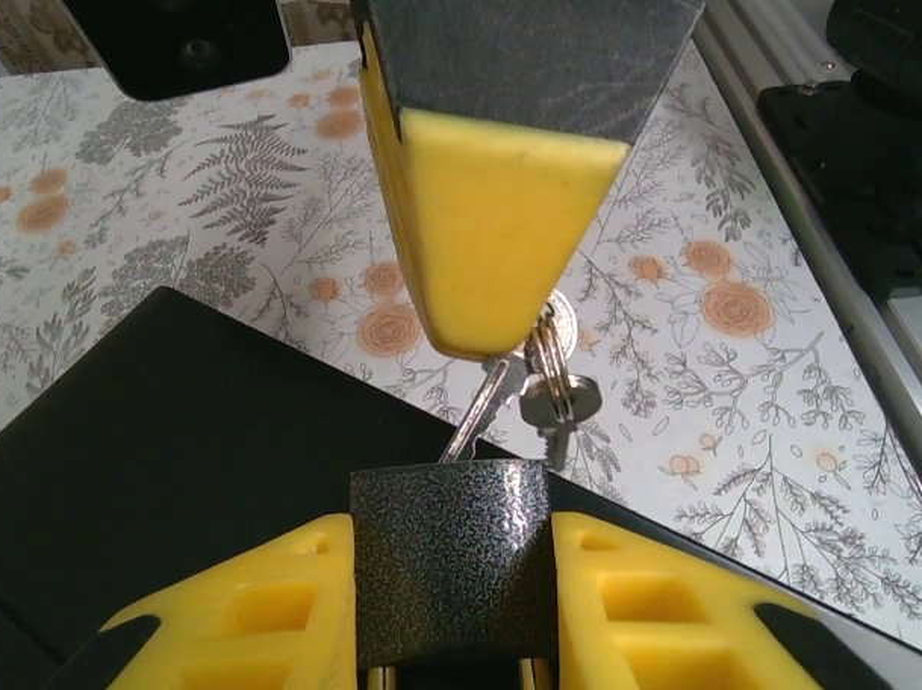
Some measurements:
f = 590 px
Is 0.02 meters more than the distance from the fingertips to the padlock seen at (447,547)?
yep

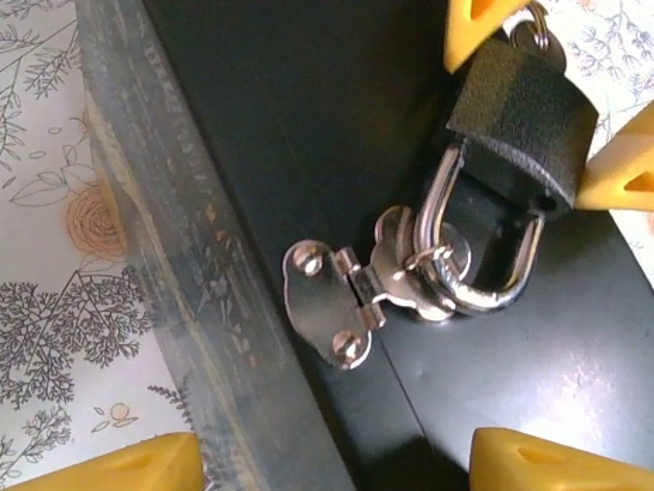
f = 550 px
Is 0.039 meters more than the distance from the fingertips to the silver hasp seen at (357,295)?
yep

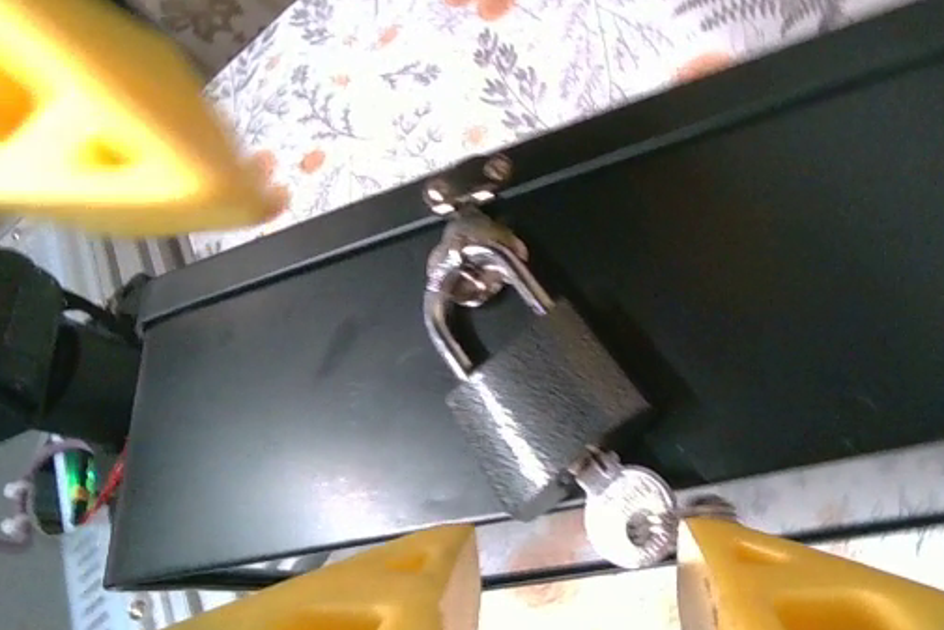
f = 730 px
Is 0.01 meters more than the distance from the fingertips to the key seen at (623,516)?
nope

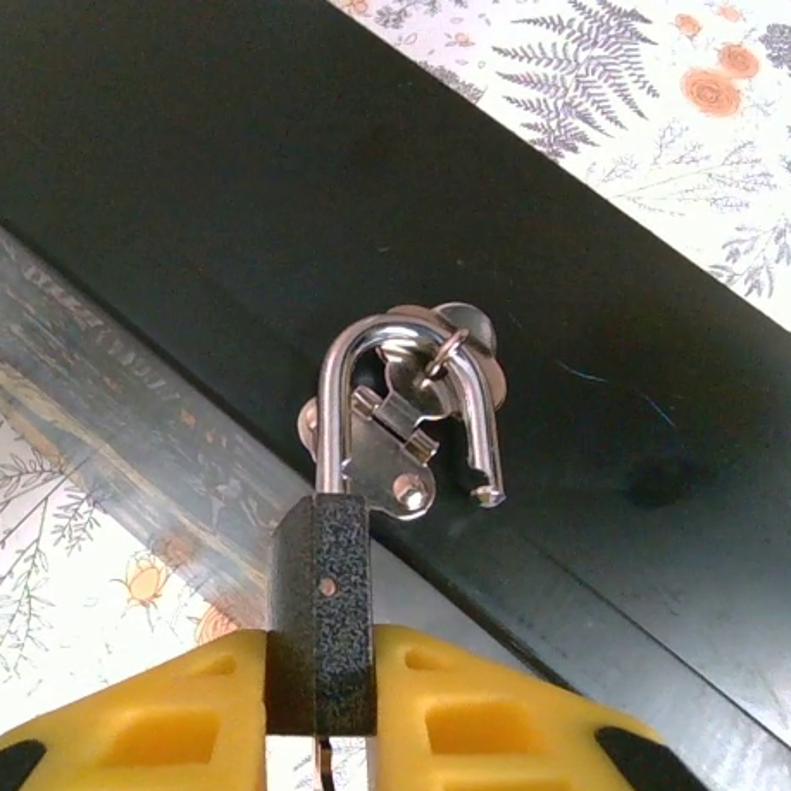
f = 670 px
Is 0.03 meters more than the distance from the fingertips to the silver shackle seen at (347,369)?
nope

